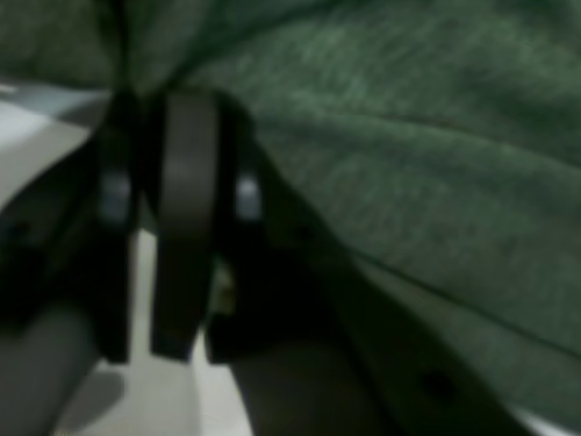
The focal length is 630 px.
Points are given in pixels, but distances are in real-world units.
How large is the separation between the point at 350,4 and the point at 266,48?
0.022 m

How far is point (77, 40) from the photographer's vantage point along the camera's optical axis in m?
0.113

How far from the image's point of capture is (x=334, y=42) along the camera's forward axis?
13.8 cm

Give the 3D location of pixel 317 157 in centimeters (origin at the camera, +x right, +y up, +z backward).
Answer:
(0.5, 1.4, -14.3)

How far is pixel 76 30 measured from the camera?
112mm

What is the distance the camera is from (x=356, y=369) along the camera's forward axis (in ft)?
0.227

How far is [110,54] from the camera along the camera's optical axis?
4.59 inches

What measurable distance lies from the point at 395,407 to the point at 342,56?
93 millimetres

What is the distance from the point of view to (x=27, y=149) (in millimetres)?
119

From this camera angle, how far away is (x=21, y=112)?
4.55 inches

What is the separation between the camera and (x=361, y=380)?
6.7cm

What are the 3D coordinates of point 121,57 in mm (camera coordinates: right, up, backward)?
(-33, 31, -117)

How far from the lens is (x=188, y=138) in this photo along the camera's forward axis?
0.312 feet

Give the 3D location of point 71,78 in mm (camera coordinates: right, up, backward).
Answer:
(-42, 27, -115)
